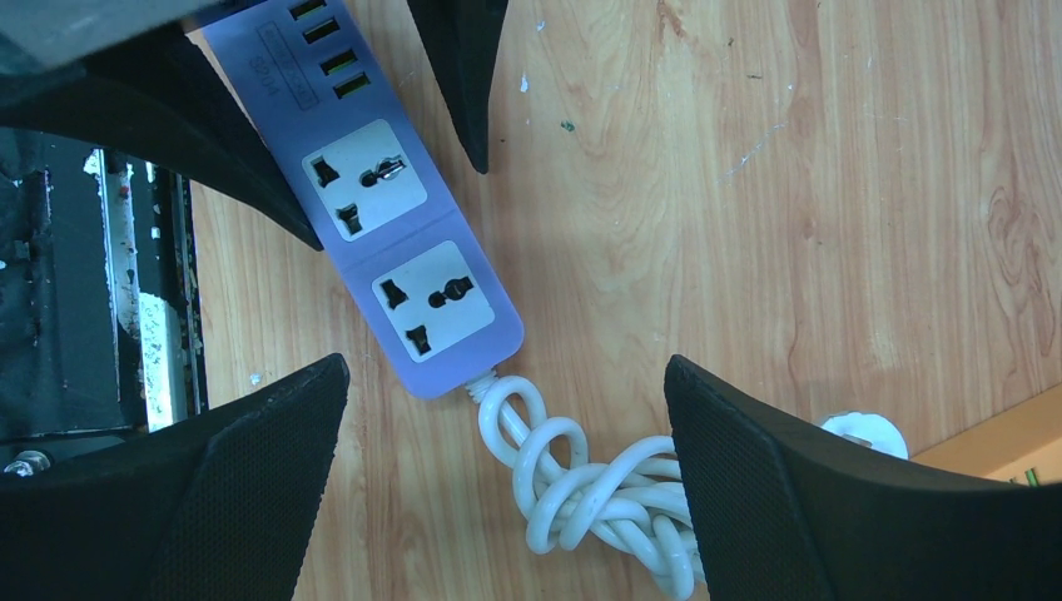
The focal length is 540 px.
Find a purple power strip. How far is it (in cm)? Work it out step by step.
Location: (314, 93)
Edge pixels: (309, 219), (427, 152)
Size in the image = √((427 − 309)² + (219 − 152)²) = 136 px
Real size ≈ 4.8 cm
Depth = focal length × real size / size in the image = 540 × 4.8 / 136 = 19.1 cm
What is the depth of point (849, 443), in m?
0.085
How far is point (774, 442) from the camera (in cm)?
8.6
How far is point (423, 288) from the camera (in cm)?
19.3
